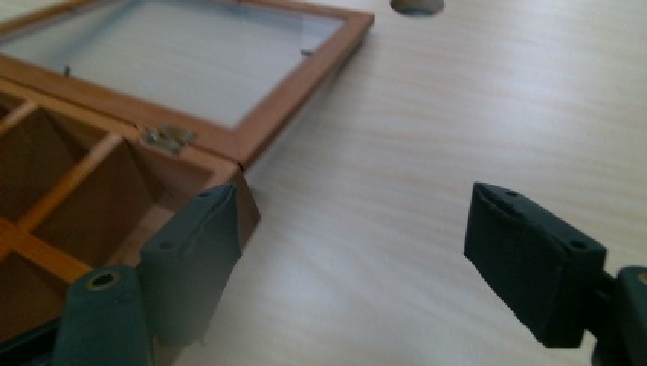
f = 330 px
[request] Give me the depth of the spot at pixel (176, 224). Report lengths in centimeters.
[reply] roughly 7.6 cm
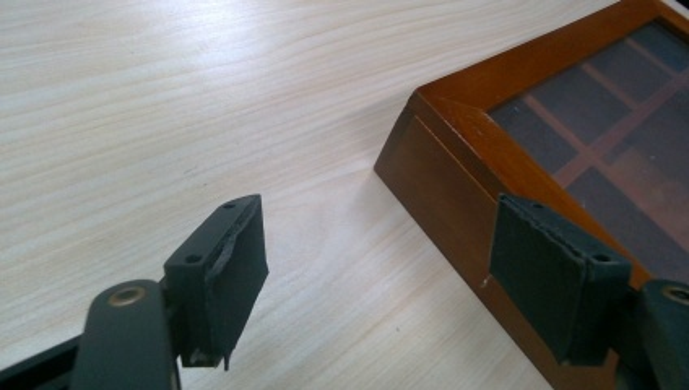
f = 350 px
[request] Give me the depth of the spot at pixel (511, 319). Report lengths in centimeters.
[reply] roughly 16.4 cm
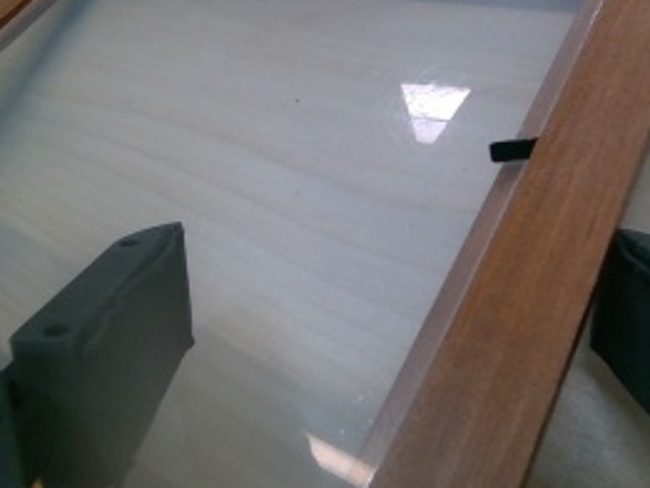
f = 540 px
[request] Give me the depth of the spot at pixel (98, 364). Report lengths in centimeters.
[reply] roughly 6.9 cm
